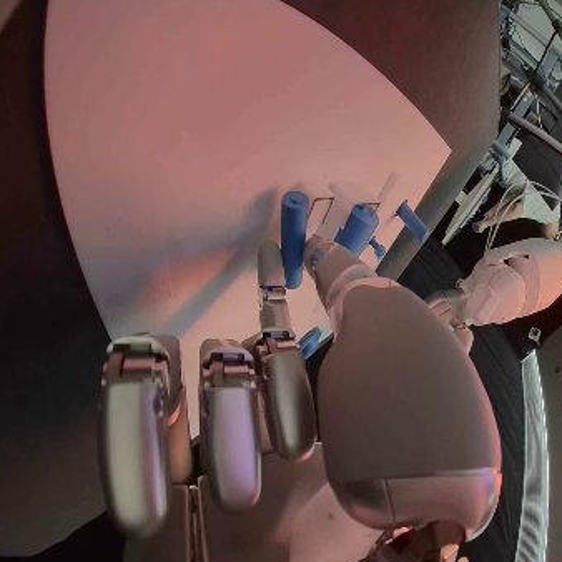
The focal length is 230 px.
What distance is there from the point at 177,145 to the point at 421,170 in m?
0.26

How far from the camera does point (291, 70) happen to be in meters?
0.08

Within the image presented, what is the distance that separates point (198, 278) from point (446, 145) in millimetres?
318

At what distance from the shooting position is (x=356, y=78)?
0.10 m

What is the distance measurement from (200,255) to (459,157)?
438mm

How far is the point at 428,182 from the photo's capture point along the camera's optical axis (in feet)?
0.86

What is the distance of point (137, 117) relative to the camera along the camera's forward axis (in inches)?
2.37

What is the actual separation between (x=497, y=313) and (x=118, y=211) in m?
0.49

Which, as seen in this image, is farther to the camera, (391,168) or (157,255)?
(391,168)

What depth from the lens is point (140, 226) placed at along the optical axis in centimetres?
8.4

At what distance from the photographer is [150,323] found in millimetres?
118

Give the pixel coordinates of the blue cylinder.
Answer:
(295,233)

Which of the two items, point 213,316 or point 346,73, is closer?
point 346,73

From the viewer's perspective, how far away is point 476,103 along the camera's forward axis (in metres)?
0.20

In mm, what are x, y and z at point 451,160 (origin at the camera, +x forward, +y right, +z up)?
(279, 269, 169)

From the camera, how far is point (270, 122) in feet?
0.30

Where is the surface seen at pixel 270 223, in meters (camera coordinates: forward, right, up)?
(0.135, -0.007, 0.028)

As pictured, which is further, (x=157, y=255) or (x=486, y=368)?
(x=486, y=368)
